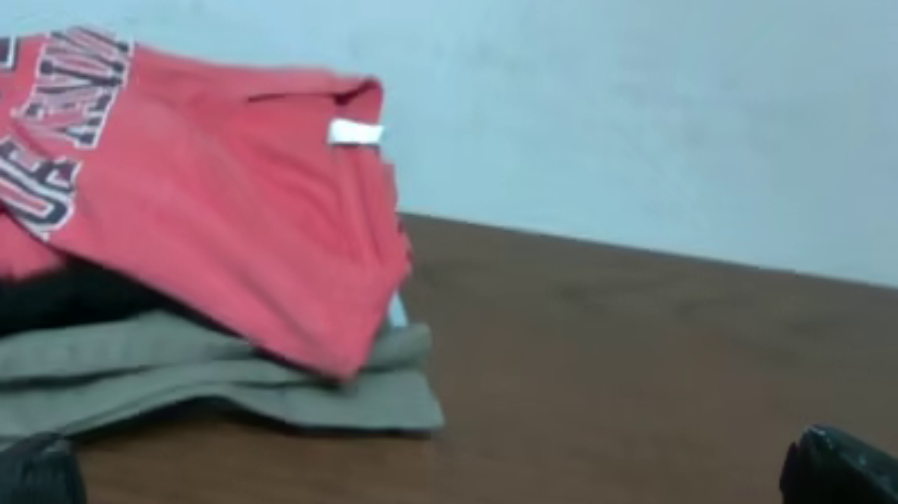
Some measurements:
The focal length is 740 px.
In the left-right direction, the white tag is displaced from the claw by 4.4 cm left.
Moving straight along its axis, the tool tip reaches the level of the white tag after 29.5 cm.
